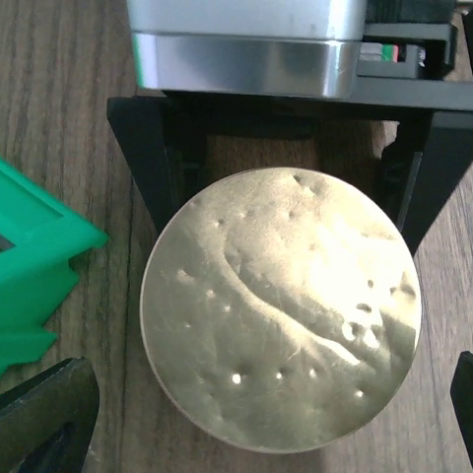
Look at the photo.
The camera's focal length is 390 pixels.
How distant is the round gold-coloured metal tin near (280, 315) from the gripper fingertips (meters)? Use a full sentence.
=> The gap from the gripper tips to the round gold-coloured metal tin is around 0.021 metres.
